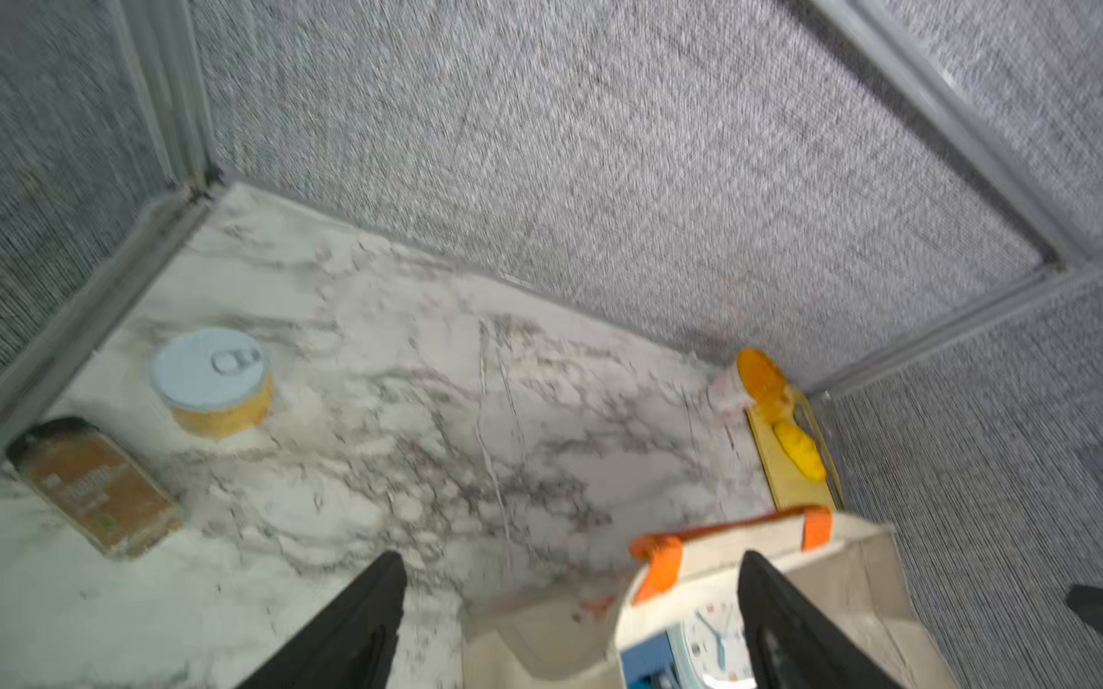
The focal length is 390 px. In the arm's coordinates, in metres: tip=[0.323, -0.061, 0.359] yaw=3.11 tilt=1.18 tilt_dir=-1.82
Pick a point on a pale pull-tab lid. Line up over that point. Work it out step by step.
Pale pull-tab lid: pixel (208, 383)
Where the gripper would land: (374, 640)
Error right in the picture ≈ -0.183 m
Error up in the picture ≈ 0.157 m
Picture right, in the arm's axes = (cos(yaw), sin(yaw)) = (cos(3.11), sin(3.11)) = (-1.000, 0.032)
Picture up, in the arm's axes = (-sin(yaw), cos(yaw)) = (-0.032, -1.000)
Move = error right × picture right + error up × picture up = -0.183 × (-1.000, 0.032) + 0.157 × (-0.032, -1.000) = (0.178, -0.163) m
New position = tip + move = (0.323, -0.061) + (0.178, -0.163) = (0.501, -0.224) m
Length of the move = √(0.178² + (-0.163)²) = 0.241 m
Already lined up (within 0.02 m)? 0.241 ≥ 0.02, so no
